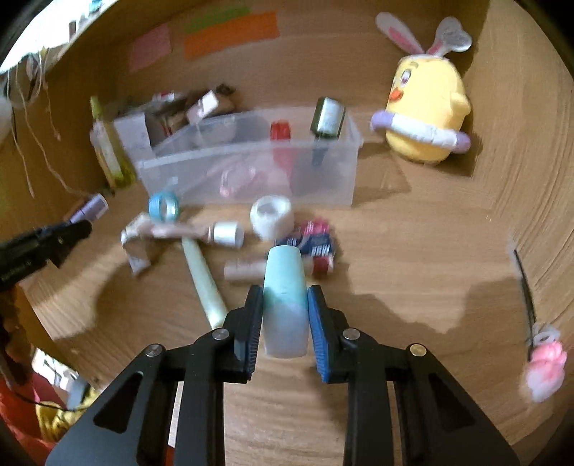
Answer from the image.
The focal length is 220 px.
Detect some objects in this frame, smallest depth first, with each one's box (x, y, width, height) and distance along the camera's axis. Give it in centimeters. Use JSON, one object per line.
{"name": "pale green tube", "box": [182, 238, 45, 91], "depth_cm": 14.3}
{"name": "white tape roll", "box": [250, 195, 45, 46], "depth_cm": 19.1}
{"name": "yellow chick plush toy", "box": [371, 13, 100, 150], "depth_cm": 20.1}
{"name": "clear plastic bin", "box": [137, 107, 226, 98], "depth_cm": 20.5}
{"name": "blue tape roll", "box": [149, 191, 30, 31], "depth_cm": 23.6}
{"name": "yellow liquid bottle", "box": [90, 96, 47, 92], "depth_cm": 35.5}

